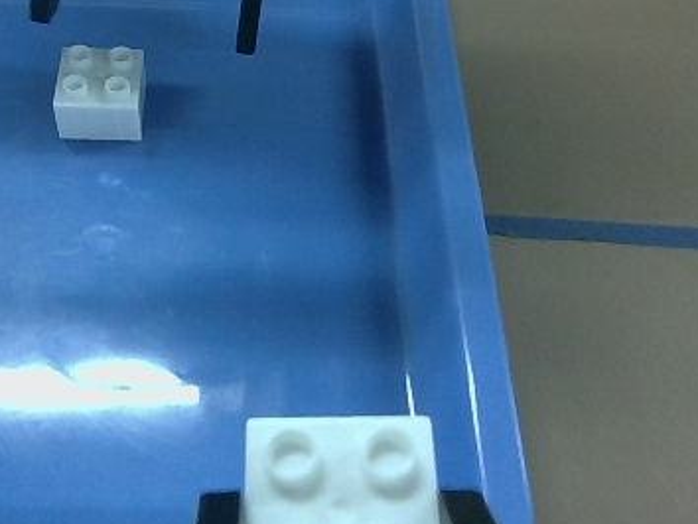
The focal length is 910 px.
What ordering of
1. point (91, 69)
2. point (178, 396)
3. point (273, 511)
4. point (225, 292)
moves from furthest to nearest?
1. point (91, 69)
2. point (225, 292)
3. point (178, 396)
4. point (273, 511)

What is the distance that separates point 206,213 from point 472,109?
12.4 cm

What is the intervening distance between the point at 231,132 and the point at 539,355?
146 mm

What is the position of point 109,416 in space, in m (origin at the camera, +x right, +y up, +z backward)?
(-0.078, -0.050, -0.294)

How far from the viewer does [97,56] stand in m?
0.353

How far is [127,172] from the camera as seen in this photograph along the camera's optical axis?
13.68 inches

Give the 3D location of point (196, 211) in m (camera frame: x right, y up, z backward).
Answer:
(-0.058, 0.019, -0.341)

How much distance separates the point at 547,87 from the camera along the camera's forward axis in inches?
15.67

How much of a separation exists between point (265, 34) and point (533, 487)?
0.720 ft

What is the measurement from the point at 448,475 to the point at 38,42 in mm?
248

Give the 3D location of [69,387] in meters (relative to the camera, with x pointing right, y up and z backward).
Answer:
(-0.092, -0.041, -0.298)

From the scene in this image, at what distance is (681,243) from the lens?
1.177ft

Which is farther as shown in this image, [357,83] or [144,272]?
[357,83]

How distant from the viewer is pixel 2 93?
0.362m

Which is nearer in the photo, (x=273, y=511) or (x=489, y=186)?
(x=273, y=511)

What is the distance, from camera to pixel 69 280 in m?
0.319

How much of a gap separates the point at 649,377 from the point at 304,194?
0.139m

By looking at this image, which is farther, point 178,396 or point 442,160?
point 442,160

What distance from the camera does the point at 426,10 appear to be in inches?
14.57

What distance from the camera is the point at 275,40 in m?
0.395

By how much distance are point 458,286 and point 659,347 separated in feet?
0.276

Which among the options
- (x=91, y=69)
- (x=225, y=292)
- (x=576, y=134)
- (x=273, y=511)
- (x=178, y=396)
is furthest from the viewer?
(x=576, y=134)

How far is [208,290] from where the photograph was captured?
324mm
